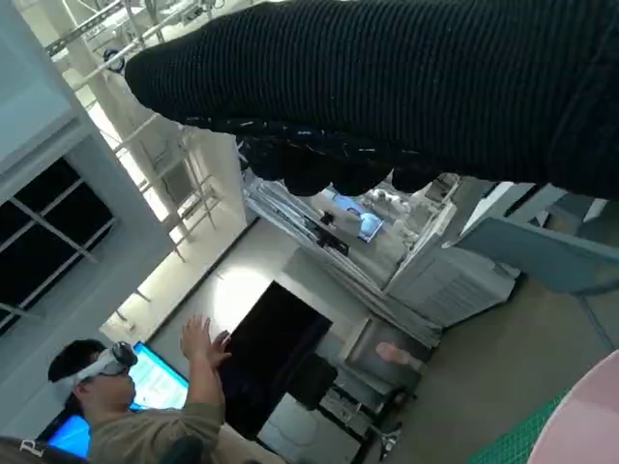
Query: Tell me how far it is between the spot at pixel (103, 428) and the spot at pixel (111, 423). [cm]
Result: about 1.8 cm
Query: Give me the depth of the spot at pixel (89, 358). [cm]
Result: about 105.3 cm
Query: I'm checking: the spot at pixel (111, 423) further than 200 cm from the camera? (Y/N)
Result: N
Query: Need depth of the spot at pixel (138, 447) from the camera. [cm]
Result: about 84.9 cm
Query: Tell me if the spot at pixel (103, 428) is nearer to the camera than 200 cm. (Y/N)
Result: Y
